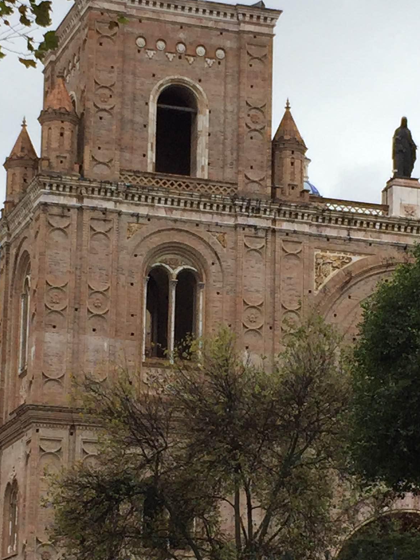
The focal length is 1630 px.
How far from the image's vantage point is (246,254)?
57.3 meters

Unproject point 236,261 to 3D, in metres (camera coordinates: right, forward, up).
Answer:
(0.93, 56.99, 0.64)

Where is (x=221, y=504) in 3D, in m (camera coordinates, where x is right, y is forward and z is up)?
(0.38, 54.04, -7.47)

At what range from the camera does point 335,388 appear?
4068cm

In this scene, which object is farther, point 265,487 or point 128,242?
point 128,242

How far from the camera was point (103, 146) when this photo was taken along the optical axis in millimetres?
56755

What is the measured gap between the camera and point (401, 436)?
2745 cm

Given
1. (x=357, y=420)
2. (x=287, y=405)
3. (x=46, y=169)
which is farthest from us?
(x=46, y=169)

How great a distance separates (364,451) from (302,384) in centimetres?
1206

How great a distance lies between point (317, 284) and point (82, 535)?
2021 cm

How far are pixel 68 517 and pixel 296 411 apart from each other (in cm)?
629

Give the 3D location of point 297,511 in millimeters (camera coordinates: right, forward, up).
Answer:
(2211, 40961, -5865)

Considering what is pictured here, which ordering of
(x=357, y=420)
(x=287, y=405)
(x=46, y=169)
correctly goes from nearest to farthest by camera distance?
(x=357, y=420) < (x=287, y=405) < (x=46, y=169)

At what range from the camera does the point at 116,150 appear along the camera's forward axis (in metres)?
57.0

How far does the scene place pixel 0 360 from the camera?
6000 cm

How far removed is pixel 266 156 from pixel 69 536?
69.5 feet

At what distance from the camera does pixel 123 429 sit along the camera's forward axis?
41318 mm

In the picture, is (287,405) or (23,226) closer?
(287,405)

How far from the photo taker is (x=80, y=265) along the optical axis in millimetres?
55438

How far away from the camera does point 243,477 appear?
40200 mm

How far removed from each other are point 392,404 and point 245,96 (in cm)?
3296

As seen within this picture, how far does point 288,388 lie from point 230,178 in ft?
61.8

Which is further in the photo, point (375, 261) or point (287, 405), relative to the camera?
point (375, 261)
